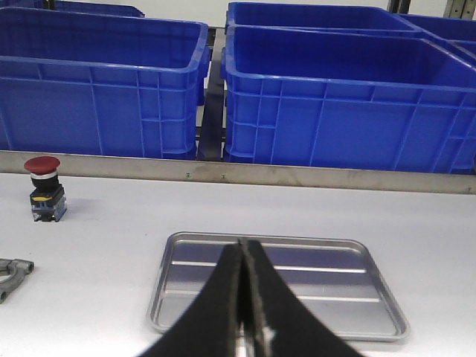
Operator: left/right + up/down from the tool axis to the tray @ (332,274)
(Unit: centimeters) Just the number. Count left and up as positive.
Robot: (-10.3, -18.2)
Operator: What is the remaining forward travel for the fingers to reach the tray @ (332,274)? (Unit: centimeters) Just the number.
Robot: 24.5
